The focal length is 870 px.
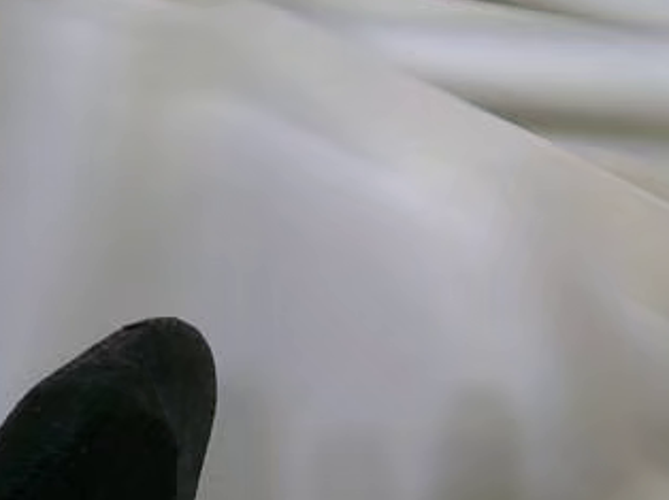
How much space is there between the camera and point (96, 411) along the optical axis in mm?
76

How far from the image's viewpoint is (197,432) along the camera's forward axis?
9.4 centimetres

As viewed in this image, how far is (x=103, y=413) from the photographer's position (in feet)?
0.250

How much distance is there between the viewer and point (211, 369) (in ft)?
0.321
